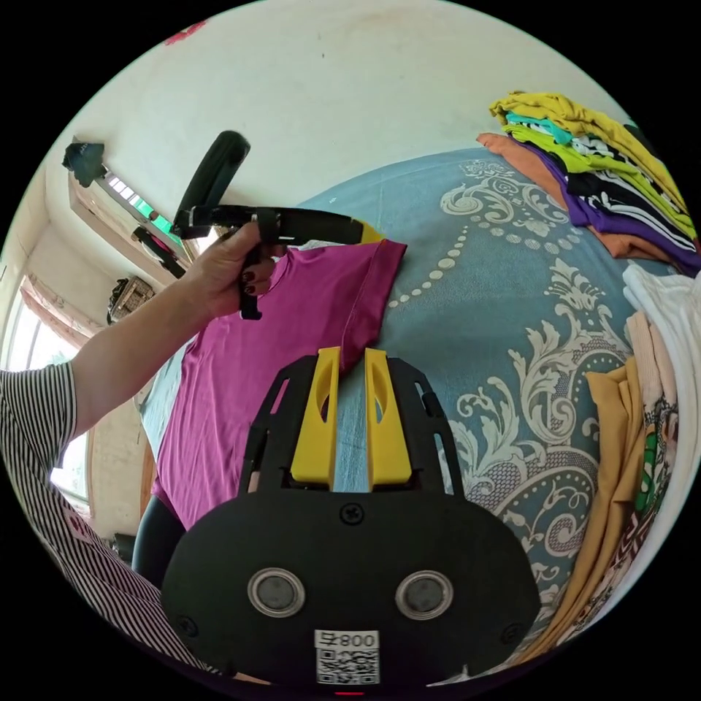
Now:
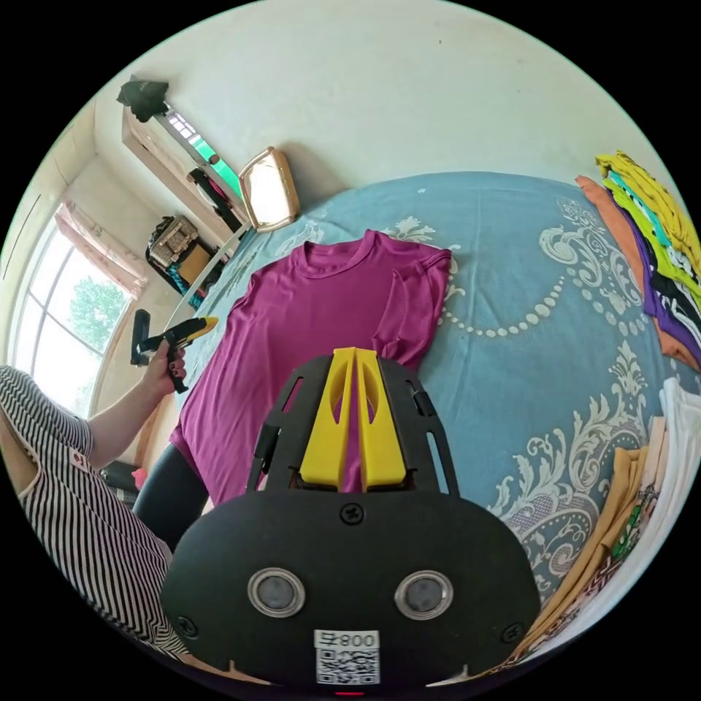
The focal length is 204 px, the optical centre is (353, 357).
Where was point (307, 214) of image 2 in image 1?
hidden
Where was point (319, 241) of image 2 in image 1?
hidden
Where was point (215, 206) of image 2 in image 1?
[161, 260]
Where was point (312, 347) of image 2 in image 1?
[244, 369]
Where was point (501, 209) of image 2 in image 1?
[402, 191]
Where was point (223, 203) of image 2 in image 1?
[168, 256]
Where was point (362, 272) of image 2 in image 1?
[281, 288]
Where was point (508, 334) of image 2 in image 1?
[411, 297]
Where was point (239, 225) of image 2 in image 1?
[184, 272]
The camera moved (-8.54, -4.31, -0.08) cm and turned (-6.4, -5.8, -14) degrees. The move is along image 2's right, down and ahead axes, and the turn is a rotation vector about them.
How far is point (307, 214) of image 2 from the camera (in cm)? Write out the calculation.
Same point in image 1: hidden, so can't triangulate
Depth ≈ 74.3 cm
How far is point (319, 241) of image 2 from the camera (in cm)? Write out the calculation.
Same point in image 1: hidden, so can't triangulate
Depth ≈ 55.2 cm
